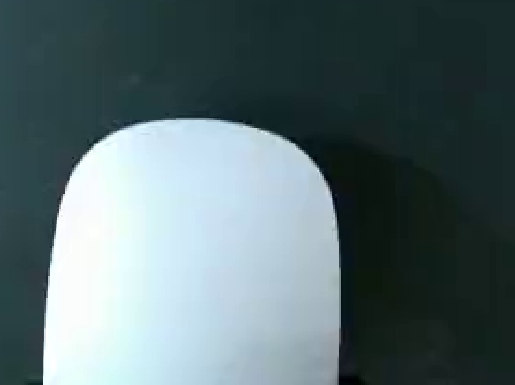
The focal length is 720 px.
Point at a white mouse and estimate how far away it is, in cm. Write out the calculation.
Pixel: (195, 302)
Edge pixels: (43, 357), (338, 357)
Apparent span = 338 - 43 = 295 px
Real span: about 5.8 cm
Distance = focal length * real span / apparent span = 720 * 5.8 / 295 = 14.2 cm
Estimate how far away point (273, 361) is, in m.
0.14
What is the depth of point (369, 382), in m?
0.17
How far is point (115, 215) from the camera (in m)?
0.14
